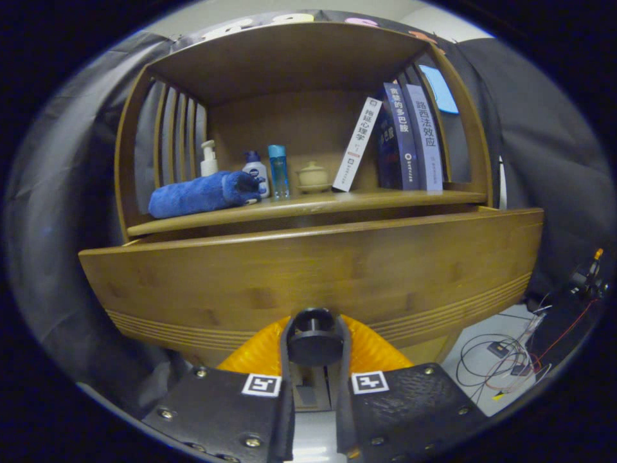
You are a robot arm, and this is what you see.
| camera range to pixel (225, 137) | 61.0 cm |
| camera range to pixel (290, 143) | 63.3 cm |
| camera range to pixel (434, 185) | 33.4 cm |
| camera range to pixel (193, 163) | 46.3 cm |
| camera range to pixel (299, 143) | 63.4 cm |
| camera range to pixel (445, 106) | 62.6 cm |
